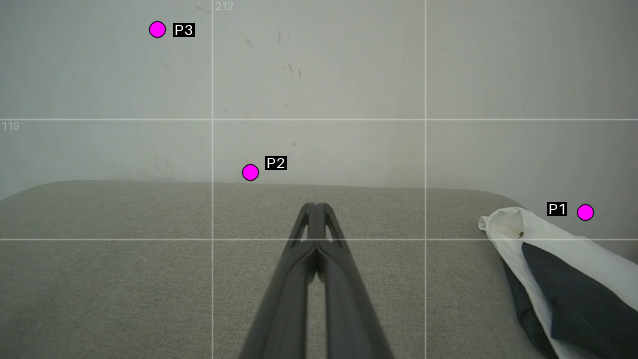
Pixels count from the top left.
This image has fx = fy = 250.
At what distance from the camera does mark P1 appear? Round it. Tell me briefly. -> Measured from the camera, mark P1 is 0.55 m away.
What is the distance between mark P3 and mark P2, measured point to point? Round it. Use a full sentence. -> Mark P3 and mark P2 sit about 0.36 m from each other.
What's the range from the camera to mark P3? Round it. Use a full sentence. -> Mark P3 has a depth from the camera of 0.50 m.
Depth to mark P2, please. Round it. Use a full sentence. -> The photo places mark P2 at a depth of 0.64 m.
